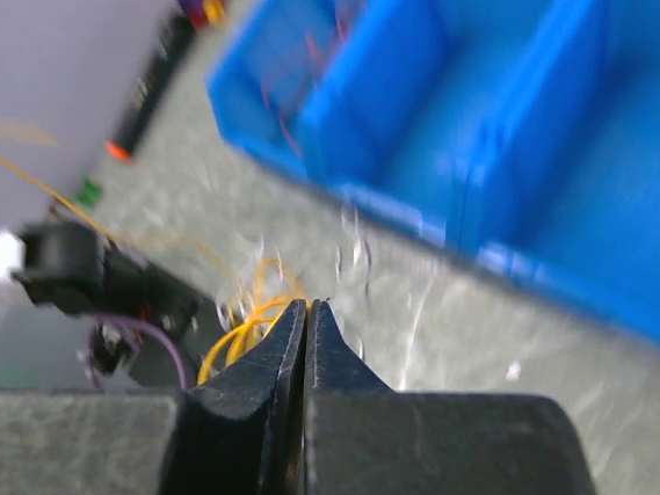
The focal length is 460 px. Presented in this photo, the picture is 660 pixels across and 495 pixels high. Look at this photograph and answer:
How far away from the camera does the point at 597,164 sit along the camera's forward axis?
374 mm

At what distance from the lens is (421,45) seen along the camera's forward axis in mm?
443

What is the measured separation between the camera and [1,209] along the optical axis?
26.63 inches

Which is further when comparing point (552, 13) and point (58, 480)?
point (552, 13)

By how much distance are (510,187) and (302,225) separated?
0.734 feet

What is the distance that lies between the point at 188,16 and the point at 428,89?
1.383ft

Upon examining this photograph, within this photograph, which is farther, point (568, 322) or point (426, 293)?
point (426, 293)

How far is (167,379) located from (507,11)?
497 millimetres

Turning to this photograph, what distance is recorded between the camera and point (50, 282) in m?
0.43

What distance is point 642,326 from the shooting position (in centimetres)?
27.9

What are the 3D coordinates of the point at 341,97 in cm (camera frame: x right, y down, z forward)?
(1.0, -12.7, 39.0)

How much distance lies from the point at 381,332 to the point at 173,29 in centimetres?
55.6

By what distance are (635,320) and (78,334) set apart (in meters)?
0.60

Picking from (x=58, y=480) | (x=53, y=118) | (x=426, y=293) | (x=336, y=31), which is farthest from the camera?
(x=53, y=118)

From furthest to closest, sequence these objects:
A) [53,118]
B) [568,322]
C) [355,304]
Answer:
[53,118]
[355,304]
[568,322]

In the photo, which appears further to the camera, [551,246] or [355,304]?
[355,304]

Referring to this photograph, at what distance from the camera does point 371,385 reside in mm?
81

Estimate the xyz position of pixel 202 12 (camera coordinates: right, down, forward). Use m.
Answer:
(-0.191, -0.352, 0.681)

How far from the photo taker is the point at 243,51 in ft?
1.56

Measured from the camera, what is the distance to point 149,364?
0.51 metres

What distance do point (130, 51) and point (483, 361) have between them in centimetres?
72.4

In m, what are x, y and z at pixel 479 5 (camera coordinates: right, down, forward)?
(0.139, -0.226, 0.426)

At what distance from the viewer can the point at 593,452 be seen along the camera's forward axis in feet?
1.02
